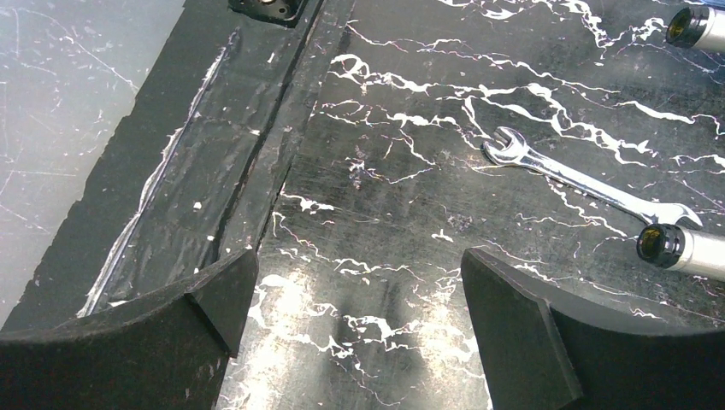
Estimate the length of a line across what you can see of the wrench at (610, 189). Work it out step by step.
Physical size ≈ 15.7 cm
Endpoints: (505, 147), (702, 226)
Size in pixels = √((702 − 505)² + (226 − 147)²) = 212 px
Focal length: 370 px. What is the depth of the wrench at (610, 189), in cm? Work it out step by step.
Distance = focal length × physical size / size in pixels = 370 × 15.7 / 212 = 27.4 cm
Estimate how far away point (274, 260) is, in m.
0.280
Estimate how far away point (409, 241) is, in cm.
28.4
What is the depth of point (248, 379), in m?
0.255
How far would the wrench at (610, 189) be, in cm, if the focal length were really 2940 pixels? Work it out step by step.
Distance = focal length × physical size / size in pixels = 2940 × 15.7 / 212 = 217.7 cm
